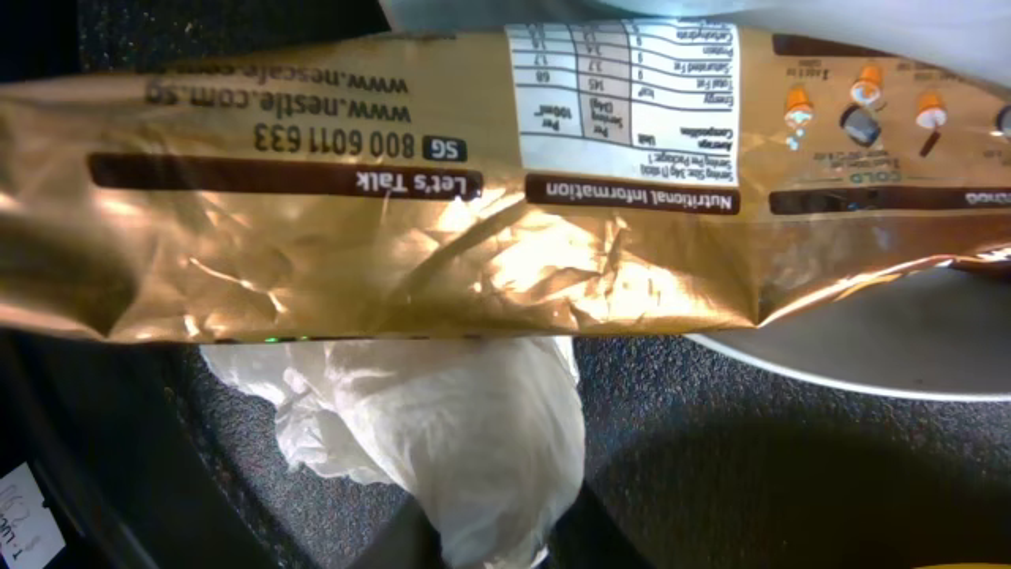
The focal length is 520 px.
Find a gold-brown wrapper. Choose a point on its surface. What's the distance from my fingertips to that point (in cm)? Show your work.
Where the fingertips would meet: at (501, 467), depth ≈ 9.5 cm
Gold-brown wrapper: at (473, 206), depth ≈ 6.3 cm
Forward = object depth − fingertip depth = 6.3 − 9.5 = -3.2 cm
Right of the fingertips ≈ -0.3 cm
Down from the fingertips ≈ -4.3 cm
Total distance = √(forward² + right² + down²) = √((-3.2)² + (-0.3)² + (-4.3)²) = 5.4 cm
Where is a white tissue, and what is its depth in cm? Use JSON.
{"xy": [443, 419], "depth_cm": 8.0}
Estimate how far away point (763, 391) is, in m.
0.108
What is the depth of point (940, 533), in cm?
11.3
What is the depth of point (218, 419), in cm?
12.2
